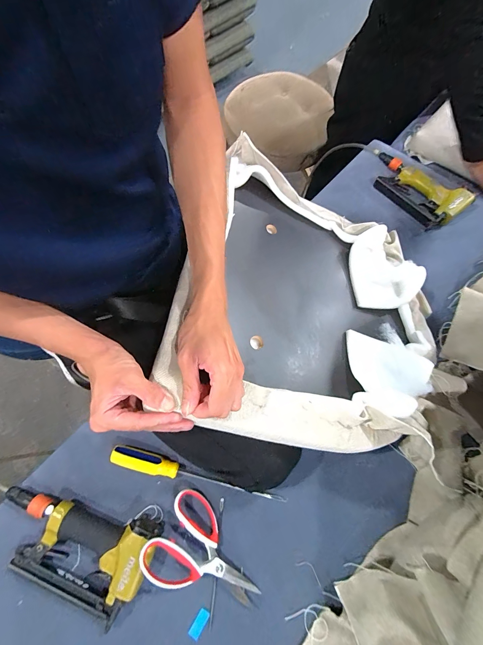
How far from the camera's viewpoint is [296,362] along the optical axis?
417mm

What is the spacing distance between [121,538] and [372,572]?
365 millimetres

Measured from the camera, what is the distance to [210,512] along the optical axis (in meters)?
0.469

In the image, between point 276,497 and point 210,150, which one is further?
point 276,497

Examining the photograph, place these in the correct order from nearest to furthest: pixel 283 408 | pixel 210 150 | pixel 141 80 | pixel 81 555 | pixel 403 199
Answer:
1. pixel 141 80
2. pixel 210 150
3. pixel 283 408
4. pixel 81 555
5. pixel 403 199

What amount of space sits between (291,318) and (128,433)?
1.136 ft

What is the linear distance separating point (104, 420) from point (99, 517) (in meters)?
0.273

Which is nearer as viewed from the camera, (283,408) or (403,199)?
(283,408)

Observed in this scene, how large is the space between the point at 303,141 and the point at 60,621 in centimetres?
142.8

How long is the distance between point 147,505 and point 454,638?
16.29 inches

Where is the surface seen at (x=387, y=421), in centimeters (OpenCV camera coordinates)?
(19.7, 13.3, 38.7)

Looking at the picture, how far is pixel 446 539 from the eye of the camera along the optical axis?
0.403 m

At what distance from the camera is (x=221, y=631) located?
16.69 inches

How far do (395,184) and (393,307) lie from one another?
368 mm

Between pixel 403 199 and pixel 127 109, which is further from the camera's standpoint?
pixel 403 199

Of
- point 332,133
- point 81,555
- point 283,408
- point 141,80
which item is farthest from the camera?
point 332,133

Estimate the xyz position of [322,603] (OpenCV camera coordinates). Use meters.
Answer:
(0.121, 0.420, 0.429)

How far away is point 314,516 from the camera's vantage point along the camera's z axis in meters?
0.466

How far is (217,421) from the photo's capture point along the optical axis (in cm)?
34.2

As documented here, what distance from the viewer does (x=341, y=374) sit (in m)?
0.432

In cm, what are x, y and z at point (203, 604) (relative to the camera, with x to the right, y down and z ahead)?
(-5.7, 42.6, 43.3)

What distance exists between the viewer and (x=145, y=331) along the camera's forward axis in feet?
1.333

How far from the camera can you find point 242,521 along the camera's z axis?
0.472 m
